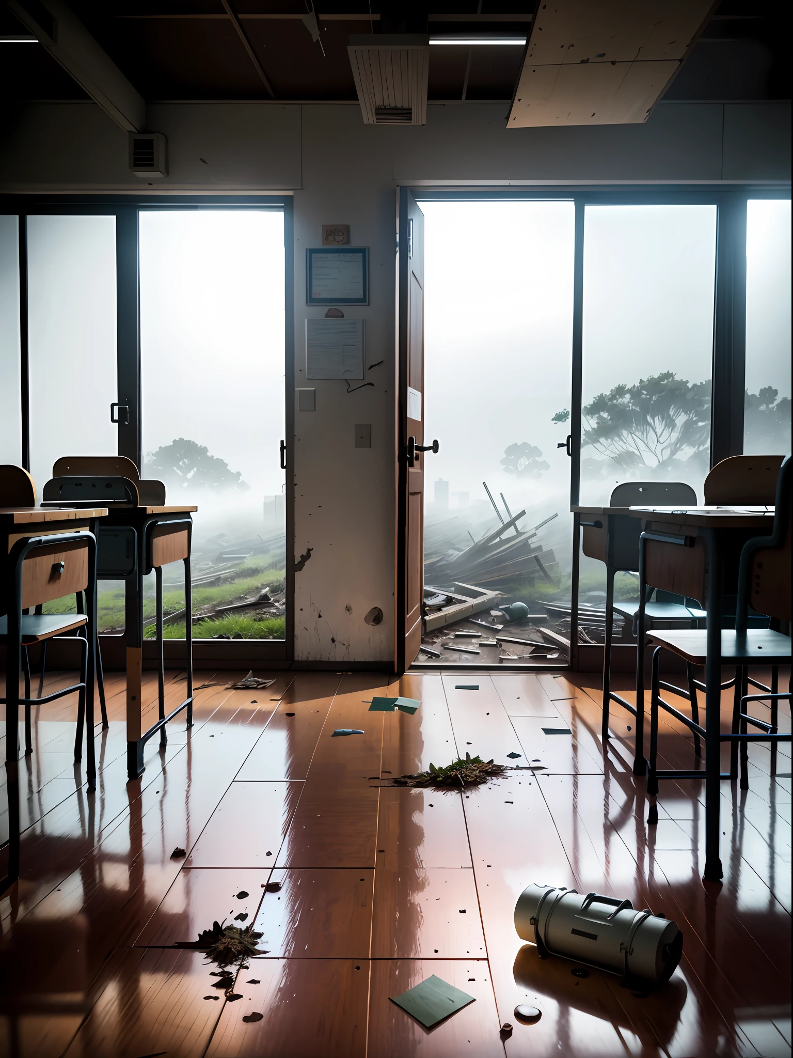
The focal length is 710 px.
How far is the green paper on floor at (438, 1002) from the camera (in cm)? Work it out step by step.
Edge pixels: (392, 1002), (473, 998)
Physical size ≈ 14.5 cm
Apparent size = √((473 − 392)² + (1002 − 998)²) = 81 px
Depth = focal length × physical size ÷ apparent size = 710 × 14.5 ÷ 81 = 127.1 cm
